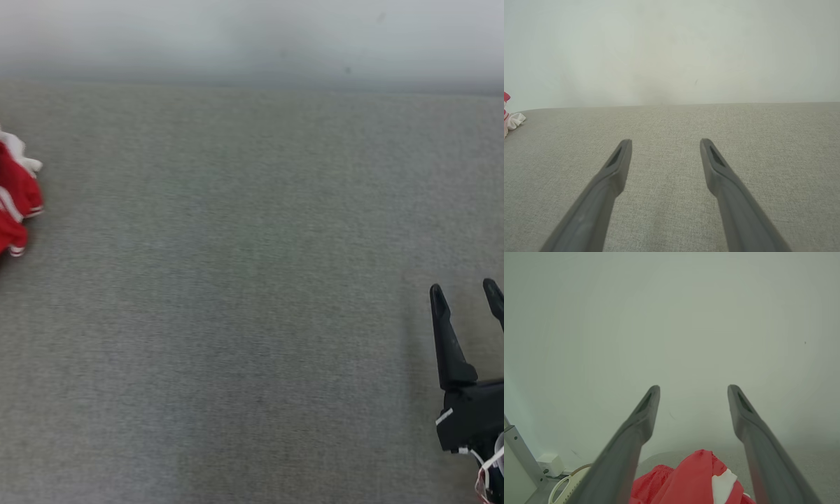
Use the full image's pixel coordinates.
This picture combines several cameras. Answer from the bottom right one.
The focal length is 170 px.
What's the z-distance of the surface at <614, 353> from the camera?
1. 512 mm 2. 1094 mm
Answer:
1
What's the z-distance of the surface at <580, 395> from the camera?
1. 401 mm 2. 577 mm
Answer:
2
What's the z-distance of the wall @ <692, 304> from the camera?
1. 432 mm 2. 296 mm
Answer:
1
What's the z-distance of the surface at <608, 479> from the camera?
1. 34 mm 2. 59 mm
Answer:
2
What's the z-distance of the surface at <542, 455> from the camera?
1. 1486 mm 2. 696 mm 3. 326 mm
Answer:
2
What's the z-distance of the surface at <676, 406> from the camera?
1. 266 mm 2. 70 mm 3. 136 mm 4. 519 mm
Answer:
4
